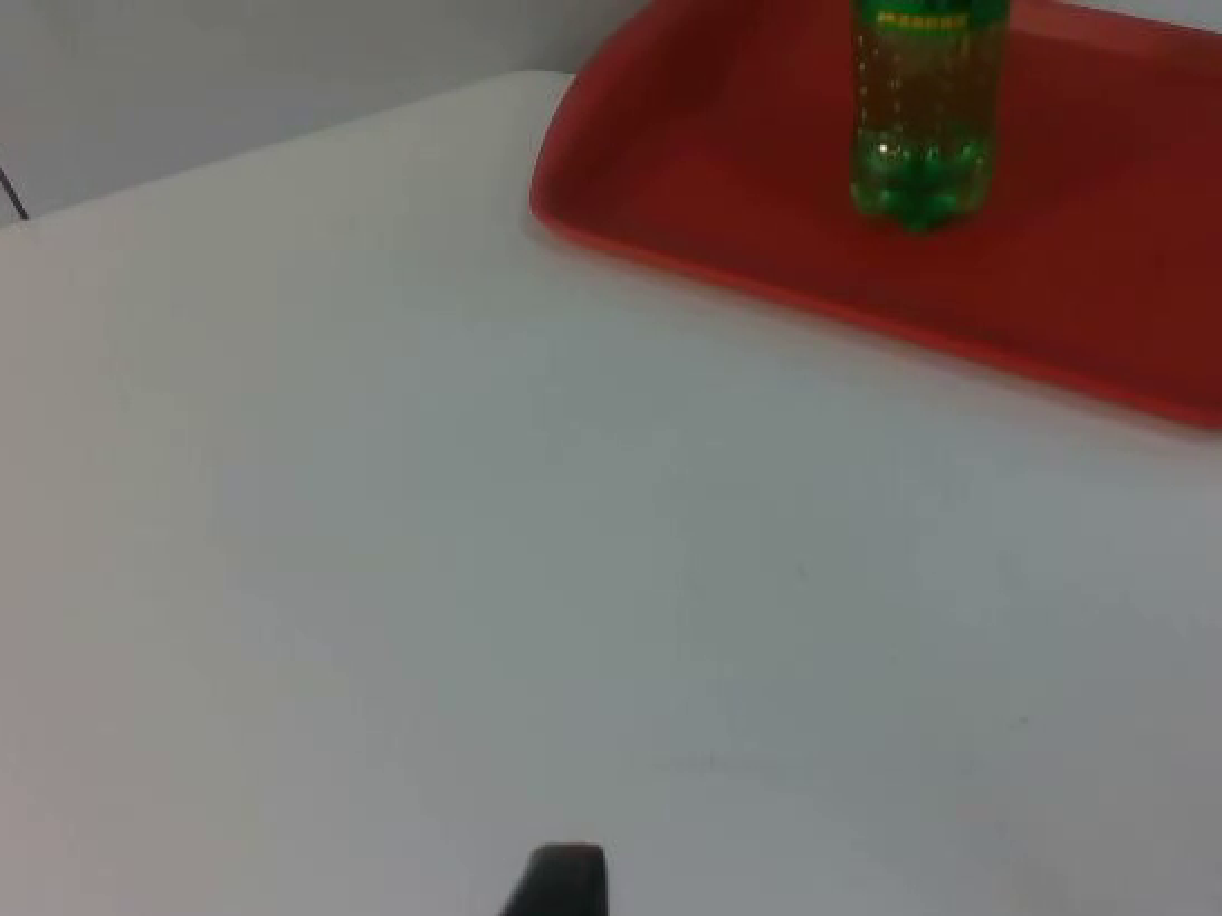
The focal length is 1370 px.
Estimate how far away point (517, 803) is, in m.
0.455
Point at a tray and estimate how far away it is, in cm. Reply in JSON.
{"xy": [1169, 313], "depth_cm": 56.7}
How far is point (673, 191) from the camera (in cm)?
65.8
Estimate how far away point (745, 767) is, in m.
0.454
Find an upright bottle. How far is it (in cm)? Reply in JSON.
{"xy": [928, 115], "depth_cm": 57.8}
